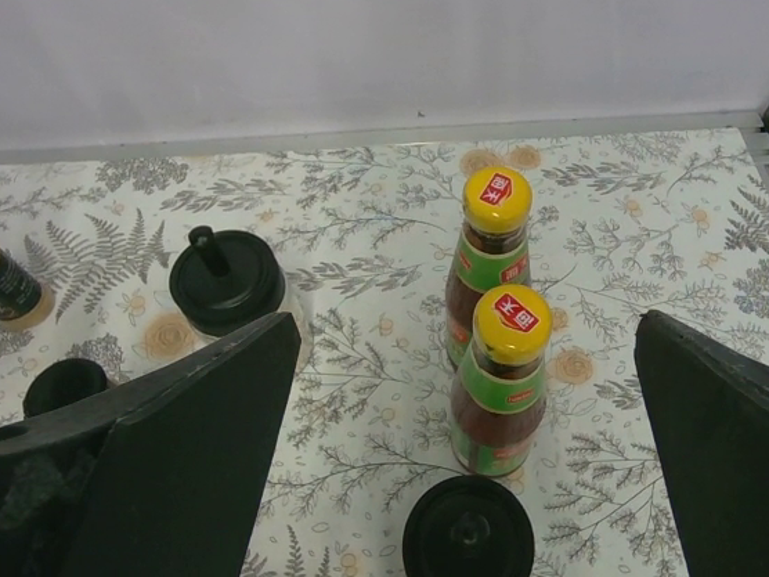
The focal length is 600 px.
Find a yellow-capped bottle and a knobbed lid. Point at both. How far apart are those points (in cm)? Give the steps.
Yellow-capped bottle: at (491, 259), depth: about 30.5 cm
Knobbed lid: at (466, 529), depth: about 26.8 cm
Offset across the image: about 12.2 cm
Depth offset = 30.5 - 26.8 = 3.7 cm
Distance = sqrt(offset across the image^2 + depth offset^2) = sqrt(12.2^2 + 3.7^2) = 12.7 cm
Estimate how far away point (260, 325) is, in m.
0.132
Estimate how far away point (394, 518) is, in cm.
38.1
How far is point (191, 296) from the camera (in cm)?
34.1
